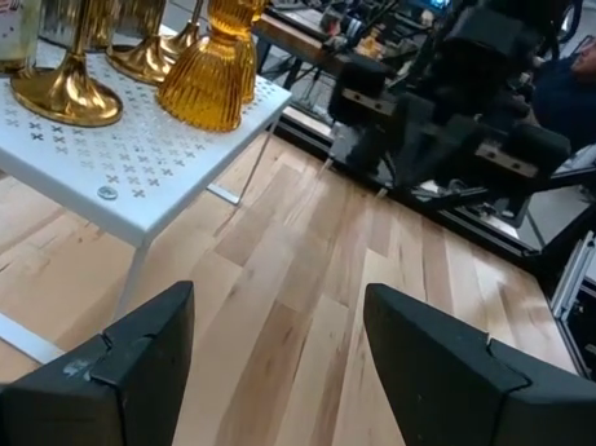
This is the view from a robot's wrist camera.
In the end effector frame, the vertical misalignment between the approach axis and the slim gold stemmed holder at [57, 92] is 2.0 inches up.
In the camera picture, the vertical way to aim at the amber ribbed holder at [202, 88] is up.
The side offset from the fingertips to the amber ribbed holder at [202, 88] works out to 1.6 inches to the left.
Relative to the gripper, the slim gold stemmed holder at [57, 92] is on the left.
